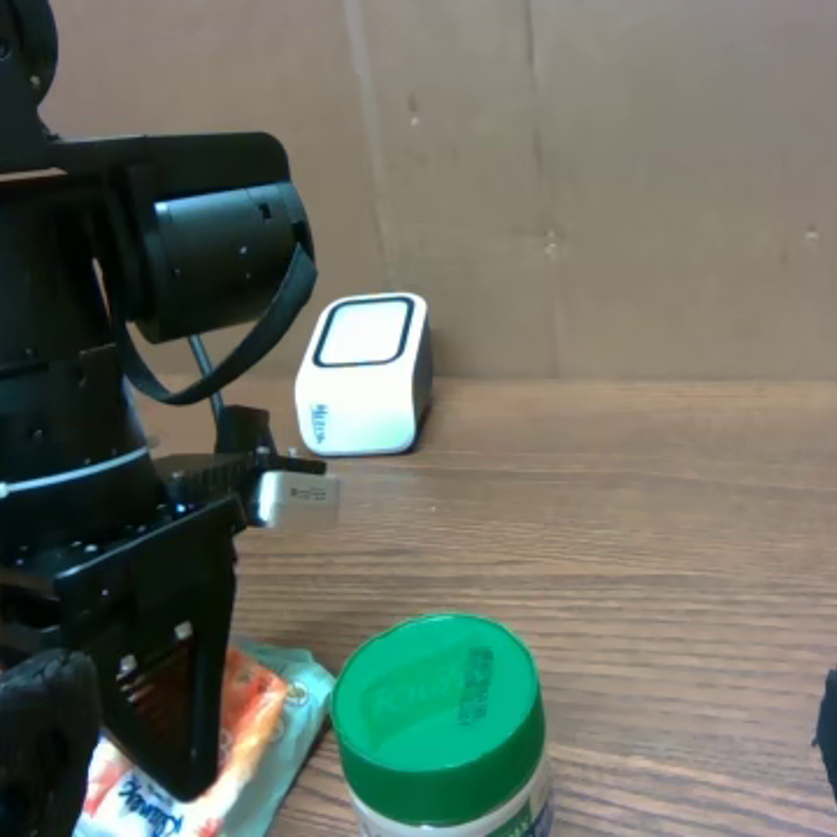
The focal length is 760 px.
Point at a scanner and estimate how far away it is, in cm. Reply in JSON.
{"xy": [361, 370], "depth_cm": 55.1}
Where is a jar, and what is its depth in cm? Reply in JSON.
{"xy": [447, 721], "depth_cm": 22.3}
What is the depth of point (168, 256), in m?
0.233
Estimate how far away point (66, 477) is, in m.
0.229
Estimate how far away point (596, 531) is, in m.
0.442
